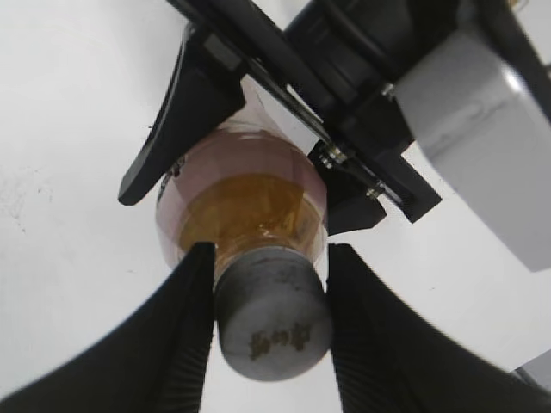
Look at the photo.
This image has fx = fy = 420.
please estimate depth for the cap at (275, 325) 3.7 inches
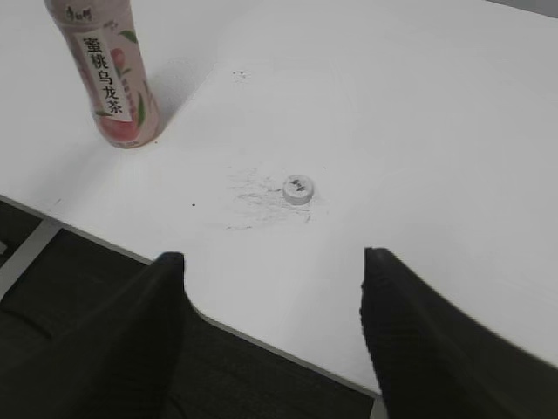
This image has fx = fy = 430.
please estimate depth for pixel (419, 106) 19.6 inches
